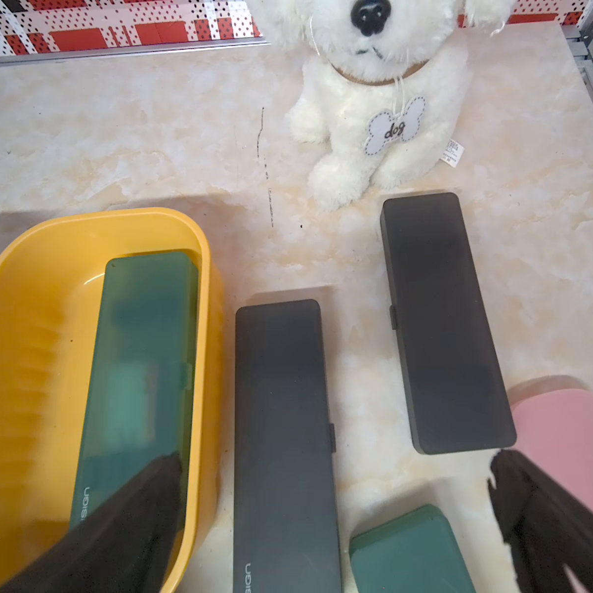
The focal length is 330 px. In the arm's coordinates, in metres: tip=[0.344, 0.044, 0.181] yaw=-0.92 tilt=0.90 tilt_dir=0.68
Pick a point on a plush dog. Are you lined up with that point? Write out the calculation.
Plush dog: at (387, 75)
Going straight down, the gripper lands at: (343, 466)
Gap right in the picture ≈ 0.030 m
Gap up in the picture ≈ 0.202 m
Picture right, in the arm's axes = (cos(yaw), sin(yaw)) = (cos(-0.92), sin(-0.92)) = (0.606, -0.796)
Picture up, in the arm's axes = (-sin(yaw), cos(yaw)) = (0.796, 0.606)
Move = gap right × picture right + gap up × picture up = 0.030 × (0.606, -0.796) + 0.202 × (0.796, 0.606) = (0.179, 0.099) m
New position = tip + move = (0.344, 0.044) + (0.179, 0.099) = (0.523, 0.143) m
Distance to move = √(0.179² + 0.099²) = 0.205 m
Lined up (within 0.02 m)? 0.205 ≥ 0.02, so no
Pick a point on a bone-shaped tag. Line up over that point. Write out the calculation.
Bone-shaped tag: at (387, 128)
Going straight down, the gripper lands at: (343, 466)
Gap right in the picture ≈ 0.035 m
Gap up in the picture ≈ 0.213 m
Picture right, in the arm's axes = (cos(yaw), sin(yaw)) = (cos(-0.92), sin(-0.92)) = (0.606, -0.796)
Picture up, in the arm's axes = (-sin(yaw), cos(yaw)) = (0.796, 0.606)
Move = gap right × picture right + gap up × picture up = 0.035 × (0.606, -0.796) + 0.213 × (0.796, 0.606) = (0.191, 0.101) m
New position = tip + move = (0.344, 0.044) + (0.191, 0.101) = (0.535, 0.145) m
Distance to move = √(0.191² + 0.101²) = 0.216 m
Lined up before moving (within 0.02 m)? 0.216 ≥ 0.02, so no
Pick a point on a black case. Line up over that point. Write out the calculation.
Black case: at (456, 396)
Going straight down, the gripper lands at: (343, 466)
Gap right in the picture ≈ 0.083 m
Gap up in the picture ≈ 0.044 m
Picture right, in the arm's axes = (cos(yaw), sin(yaw)) = (cos(-0.92), sin(-0.92)) = (0.606, -0.796)
Picture up, in the arm's axes = (-sin(yaw), cos(yaw)) = (0.796, 0.606)
Move = gap right × picture right + gap up × picture up = 0.083 × (0.606, -0.796) + 0.044 × (0.796, 0.606) = (0.085, -0.039) m
New position = tip + move = (0.344, 0.044) + (0.085, -0.039) = (0.429, 0.005) m
Distance to move = √(0.085² + (-0.039)²) = 0.094 m
Lined up before moving (within 0.02 m)? 0.094 ≥ 0.02, so no
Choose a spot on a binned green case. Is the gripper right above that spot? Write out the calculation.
Binned green case: at (137, 427)
Going straight down, the gripper lands at: (343, 466)
Gap right in the picture ≈ -0.146 m
Gap up in the picture ≈ 0.022 m
Picture right, in the arm's axes = (cos(yaw), sin(yaw)) = (cos(-0.92), sin(-0.92)) = (0.606, -0.796)
Picture up, in the arm's axes = (-sin(yaw), cos(yaw)) = (0.796, 0.606)
Move = gap right × picture right + gap up × picture up = -0.146 × (0.606, -0.796) + 0.022 × (0.796, 0.606) = (-0.071, 0.130) m
New position = tip + move = (0.344, 0.044) + (-0.071, 0.130) = (0.273, 0.174) m
Distance to move = √((-0.071)² + 0.130²) = 0.148 m
Lined up (within 0.02 m)? 0.148 ≥ 0.02, so no
